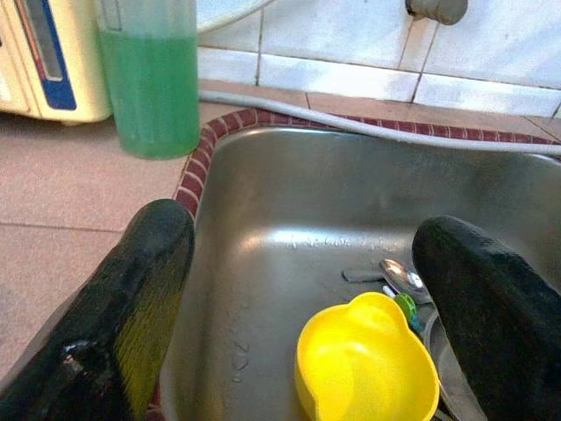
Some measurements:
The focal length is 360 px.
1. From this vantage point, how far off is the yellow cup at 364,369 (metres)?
About 0.293 metres.
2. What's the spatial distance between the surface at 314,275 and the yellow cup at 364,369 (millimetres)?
Straight line: 118 millimetres.
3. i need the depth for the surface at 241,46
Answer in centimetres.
That's 38.2 centimetres.
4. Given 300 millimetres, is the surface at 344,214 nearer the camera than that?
no
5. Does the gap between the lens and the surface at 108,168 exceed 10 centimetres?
yes
